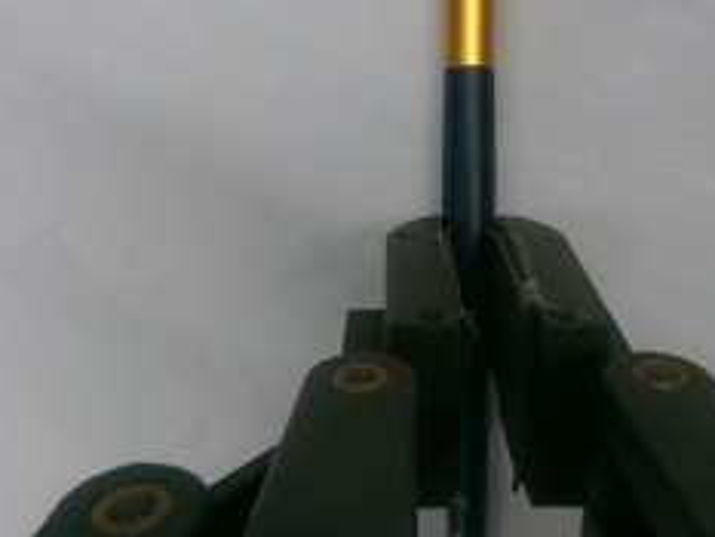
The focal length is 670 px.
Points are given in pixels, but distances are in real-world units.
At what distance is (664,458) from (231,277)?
0.074 meters

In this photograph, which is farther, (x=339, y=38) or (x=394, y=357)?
(x=339, y=38)

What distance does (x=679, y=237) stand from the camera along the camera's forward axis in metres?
0.103

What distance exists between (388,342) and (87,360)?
0.203 ft

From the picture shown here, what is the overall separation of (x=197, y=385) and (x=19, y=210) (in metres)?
0.041

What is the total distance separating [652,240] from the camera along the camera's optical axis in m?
0.104

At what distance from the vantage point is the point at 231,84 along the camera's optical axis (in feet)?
0.357

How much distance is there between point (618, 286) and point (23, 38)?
0.338ft

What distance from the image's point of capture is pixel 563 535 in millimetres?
110

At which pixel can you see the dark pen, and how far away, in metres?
(467,158), 0.101 metres

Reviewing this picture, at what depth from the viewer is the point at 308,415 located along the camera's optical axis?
0.068m

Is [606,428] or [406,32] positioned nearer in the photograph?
[606,428]

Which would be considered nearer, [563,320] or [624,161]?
[563,320]

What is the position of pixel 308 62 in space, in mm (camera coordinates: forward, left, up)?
(107, 7, 32)

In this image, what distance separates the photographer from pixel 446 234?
97 millimetres

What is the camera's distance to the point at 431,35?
0.105 meters

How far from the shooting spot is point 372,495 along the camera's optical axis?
57mm

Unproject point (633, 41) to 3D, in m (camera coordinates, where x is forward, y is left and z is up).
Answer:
(0.101, -0.043, 0.035)
